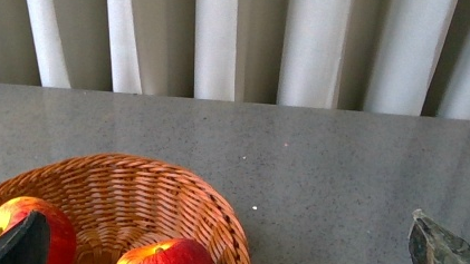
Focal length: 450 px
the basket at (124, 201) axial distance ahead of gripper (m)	0.266
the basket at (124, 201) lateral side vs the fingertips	left
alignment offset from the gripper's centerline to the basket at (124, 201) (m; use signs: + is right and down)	(-0.067, 0.204)
